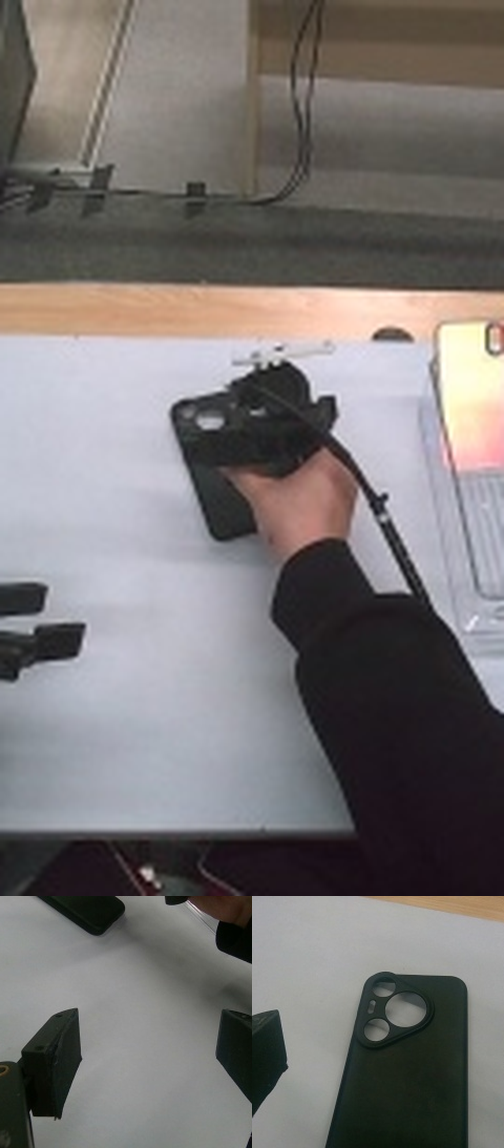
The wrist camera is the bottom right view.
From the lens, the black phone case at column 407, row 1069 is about 14.2 centimeters away.
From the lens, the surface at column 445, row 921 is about 21.4 centimeters away.
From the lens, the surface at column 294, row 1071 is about 16.4 centimeters away.
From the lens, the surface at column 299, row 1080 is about 16.0 centimeters away.
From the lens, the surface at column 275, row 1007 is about 19.5 centimeters away.
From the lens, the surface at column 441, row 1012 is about 15.7 centimeters away.
